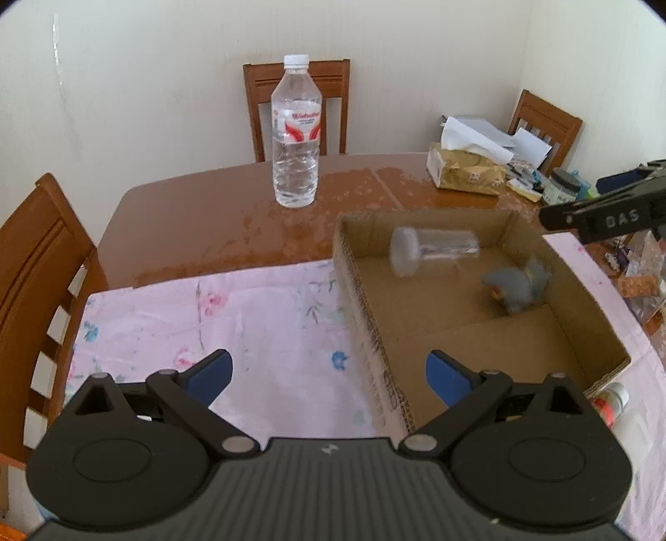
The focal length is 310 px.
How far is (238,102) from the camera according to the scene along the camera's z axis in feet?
3.20

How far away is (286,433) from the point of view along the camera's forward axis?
0.23 meters

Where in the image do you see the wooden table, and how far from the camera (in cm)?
(200,217), 43.0 cm

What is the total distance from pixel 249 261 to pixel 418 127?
1194 millimetres

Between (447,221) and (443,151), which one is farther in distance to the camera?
(443,151)

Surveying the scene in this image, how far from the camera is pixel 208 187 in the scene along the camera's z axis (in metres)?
0.49

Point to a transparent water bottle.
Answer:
(296, 133)

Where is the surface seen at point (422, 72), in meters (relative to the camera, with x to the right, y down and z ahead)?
(0.389, -0.865, 1.039)

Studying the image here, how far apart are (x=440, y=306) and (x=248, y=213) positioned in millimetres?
294

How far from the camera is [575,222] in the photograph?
0.472ft

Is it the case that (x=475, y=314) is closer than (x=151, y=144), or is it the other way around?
(x=475, y=314)

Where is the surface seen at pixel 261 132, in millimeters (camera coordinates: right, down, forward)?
(-246, -532, 1012)

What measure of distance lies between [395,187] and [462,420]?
484mm

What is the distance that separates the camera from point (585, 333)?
245 mm

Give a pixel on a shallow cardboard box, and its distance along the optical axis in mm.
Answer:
(583,300), 248 mm

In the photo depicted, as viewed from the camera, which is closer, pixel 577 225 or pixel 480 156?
pixel 577 225

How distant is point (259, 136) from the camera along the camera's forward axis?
1.02 meters

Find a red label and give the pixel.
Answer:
(607,408)

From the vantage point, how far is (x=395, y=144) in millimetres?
1269

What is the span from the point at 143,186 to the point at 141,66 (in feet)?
2.27

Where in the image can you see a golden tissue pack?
(462, 175)

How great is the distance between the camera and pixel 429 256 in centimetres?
30.6

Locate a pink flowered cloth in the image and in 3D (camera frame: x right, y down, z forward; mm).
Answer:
(250, 329), at (-77, 48, 293)
